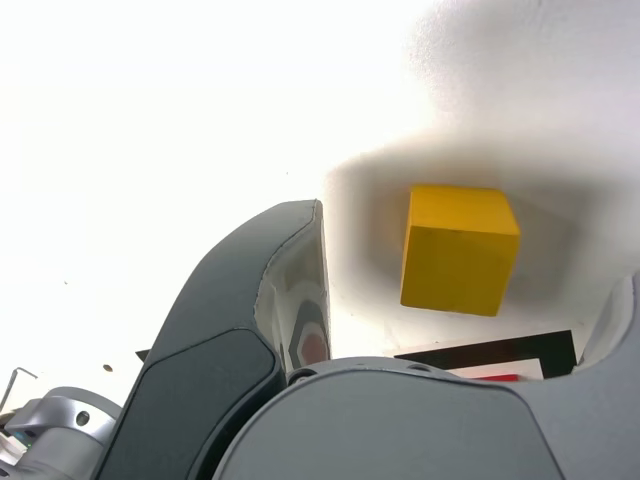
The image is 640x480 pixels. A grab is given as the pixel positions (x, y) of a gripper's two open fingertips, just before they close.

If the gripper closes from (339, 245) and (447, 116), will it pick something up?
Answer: No

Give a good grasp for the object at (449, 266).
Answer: [[367, 197], [545, 227]]

